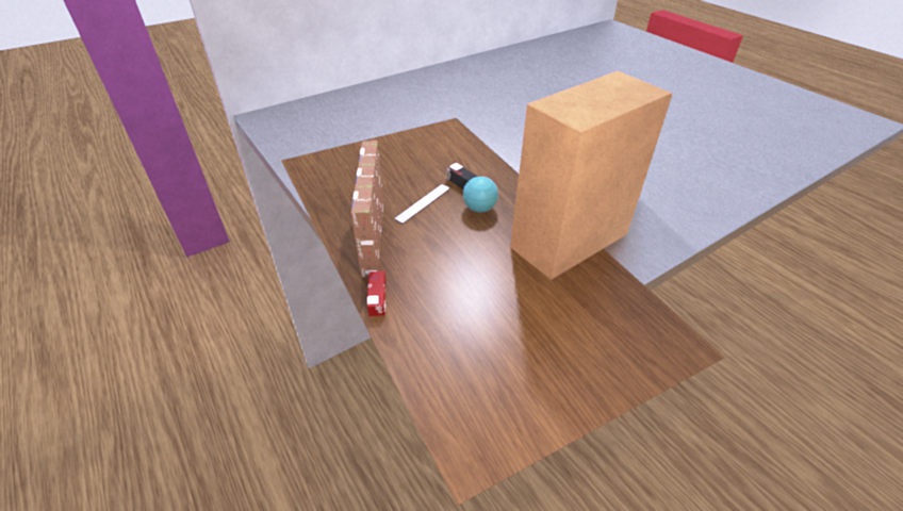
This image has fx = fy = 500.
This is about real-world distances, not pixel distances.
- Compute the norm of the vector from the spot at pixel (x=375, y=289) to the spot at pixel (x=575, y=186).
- Roughly 28.5 centimeters
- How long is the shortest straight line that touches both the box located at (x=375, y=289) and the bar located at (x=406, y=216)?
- Roughly 12.7 centimeters
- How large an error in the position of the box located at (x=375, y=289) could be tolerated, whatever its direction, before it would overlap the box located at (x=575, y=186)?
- Roughly 19.3 centimeters
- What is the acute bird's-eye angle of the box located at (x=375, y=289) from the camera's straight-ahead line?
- Roughly 5°
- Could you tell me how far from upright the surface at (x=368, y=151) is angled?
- Roughly 90°
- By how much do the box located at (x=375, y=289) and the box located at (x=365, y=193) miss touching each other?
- Roughly 0.9 centimeters
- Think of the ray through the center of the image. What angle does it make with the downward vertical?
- Roughly 47°
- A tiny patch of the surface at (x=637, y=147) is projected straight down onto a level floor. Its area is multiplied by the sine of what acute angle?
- Roughly 0°
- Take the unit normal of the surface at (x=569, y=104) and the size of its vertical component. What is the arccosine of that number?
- Roughly 0°
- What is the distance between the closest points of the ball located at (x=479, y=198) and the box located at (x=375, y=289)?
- Roughly 18.8 centimeters
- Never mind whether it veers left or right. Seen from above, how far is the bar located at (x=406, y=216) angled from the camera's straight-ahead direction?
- Roughly 37°
